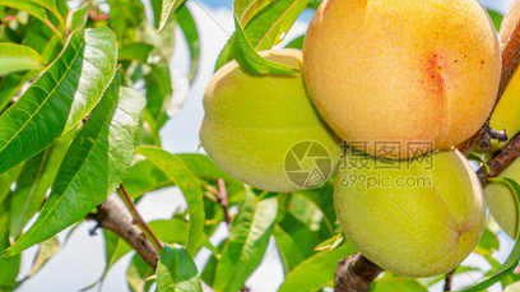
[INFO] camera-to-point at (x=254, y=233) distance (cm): 46.0
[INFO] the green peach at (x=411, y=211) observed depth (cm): 35.6
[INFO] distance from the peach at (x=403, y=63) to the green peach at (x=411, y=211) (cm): 5.9
